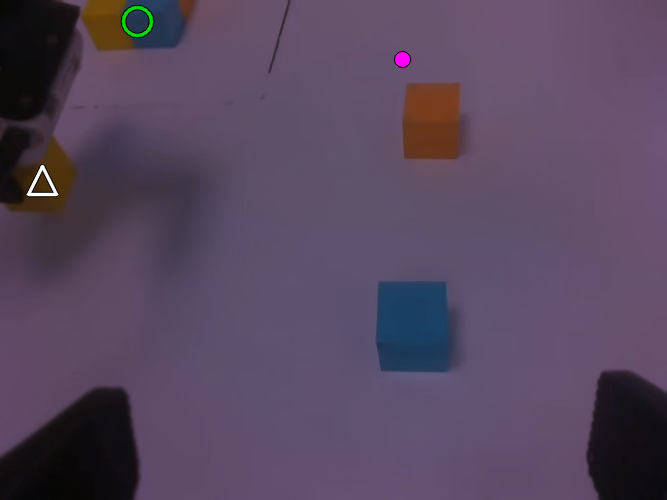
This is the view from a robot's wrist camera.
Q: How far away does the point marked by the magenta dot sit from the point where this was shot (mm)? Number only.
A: 568
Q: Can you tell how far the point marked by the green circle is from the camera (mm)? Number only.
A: 580
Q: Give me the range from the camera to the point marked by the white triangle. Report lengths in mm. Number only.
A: 401
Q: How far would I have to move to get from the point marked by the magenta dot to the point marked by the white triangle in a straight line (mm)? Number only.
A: 321
